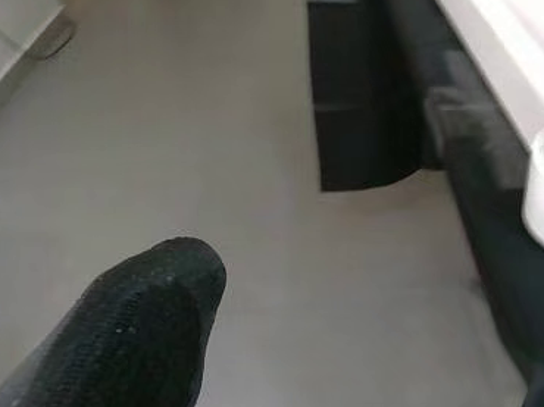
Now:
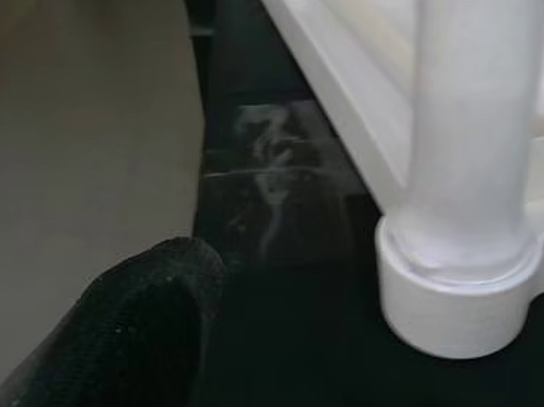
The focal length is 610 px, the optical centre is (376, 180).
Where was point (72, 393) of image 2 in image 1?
on the gripper
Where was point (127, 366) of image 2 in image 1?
on the gripper
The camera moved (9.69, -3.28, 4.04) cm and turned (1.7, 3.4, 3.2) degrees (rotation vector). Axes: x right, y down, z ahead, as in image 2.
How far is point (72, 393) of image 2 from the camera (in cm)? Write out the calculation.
Same point in image 1: it moves with the camera, so can't triangulate
Depth ≈ 6.2 cm
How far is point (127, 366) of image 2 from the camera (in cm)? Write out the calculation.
Same point in image 1: it moves with the camera, so can't triangulate
Depth ≈ 6.8 cm
